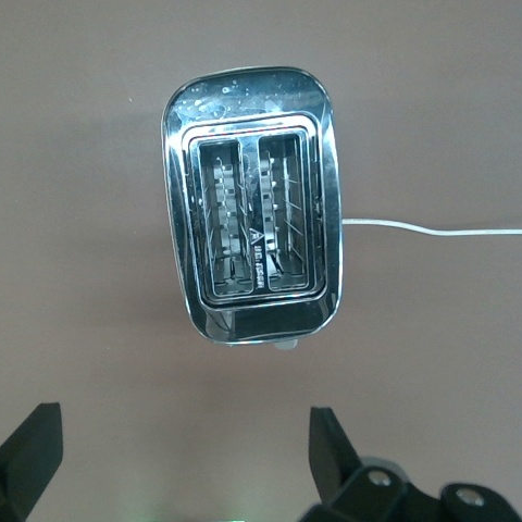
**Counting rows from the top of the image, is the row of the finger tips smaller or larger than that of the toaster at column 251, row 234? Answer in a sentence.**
The row number is larger for the finger tips.

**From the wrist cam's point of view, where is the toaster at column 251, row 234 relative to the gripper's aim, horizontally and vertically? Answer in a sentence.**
You point straight at the toaster at column 251, row 234 after moving 1.7 inches to the right and 2.3 inches up.

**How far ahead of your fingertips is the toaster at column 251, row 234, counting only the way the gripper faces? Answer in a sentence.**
Measured along the approach axis, the fingertips are short of the toaster at column 251, row 234 by 8.9 inches.

